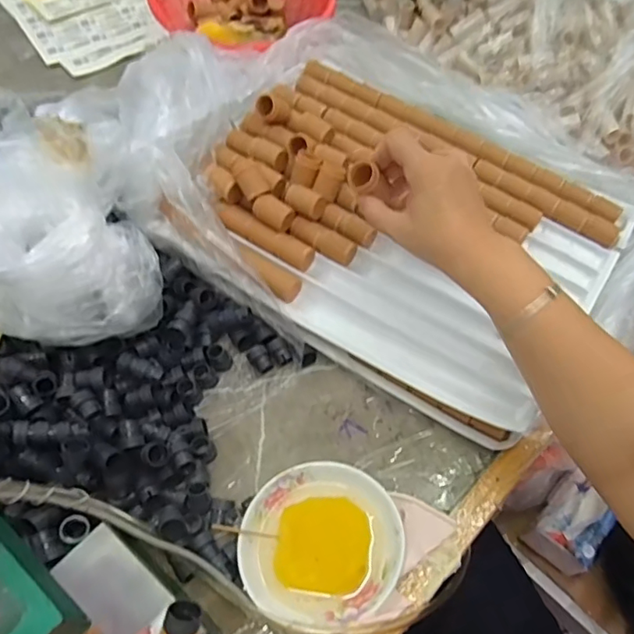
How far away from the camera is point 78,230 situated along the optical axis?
1.421 feet

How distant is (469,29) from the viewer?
757 mm

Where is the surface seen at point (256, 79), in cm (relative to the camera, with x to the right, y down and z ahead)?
(-6.2, -25.2, 63.1)

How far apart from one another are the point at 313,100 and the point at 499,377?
391 mm

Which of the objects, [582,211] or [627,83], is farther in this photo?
[627,83]

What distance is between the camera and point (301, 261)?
1.775 ft

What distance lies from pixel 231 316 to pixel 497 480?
29.7cm

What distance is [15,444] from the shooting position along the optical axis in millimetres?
463

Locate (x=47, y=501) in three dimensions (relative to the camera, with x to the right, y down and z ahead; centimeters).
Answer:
(-20.6, 14.5, 43.0)

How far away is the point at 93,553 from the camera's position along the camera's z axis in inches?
16.46

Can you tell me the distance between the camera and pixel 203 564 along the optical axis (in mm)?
430

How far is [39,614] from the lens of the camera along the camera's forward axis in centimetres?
24.1

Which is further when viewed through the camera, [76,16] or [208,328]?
[76,16]

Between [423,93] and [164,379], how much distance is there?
0.445 m

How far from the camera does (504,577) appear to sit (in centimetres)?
53.1

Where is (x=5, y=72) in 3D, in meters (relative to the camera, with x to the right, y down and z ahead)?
(-0.405, -0.317, 0.810)

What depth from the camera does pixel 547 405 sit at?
397 mm

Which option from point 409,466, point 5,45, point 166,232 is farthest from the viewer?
point 5,45

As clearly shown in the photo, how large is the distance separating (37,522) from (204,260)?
0.880ft

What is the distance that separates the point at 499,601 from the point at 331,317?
0.335m

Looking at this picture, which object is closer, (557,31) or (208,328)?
(208,328)

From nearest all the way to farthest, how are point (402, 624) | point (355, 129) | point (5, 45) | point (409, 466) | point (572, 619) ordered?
1. point (402, 624)
2. point (409, 466)
3. point (355, 129)
4. point (572, 619)
5. point (5, 45)

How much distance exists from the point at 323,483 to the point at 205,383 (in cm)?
15.5
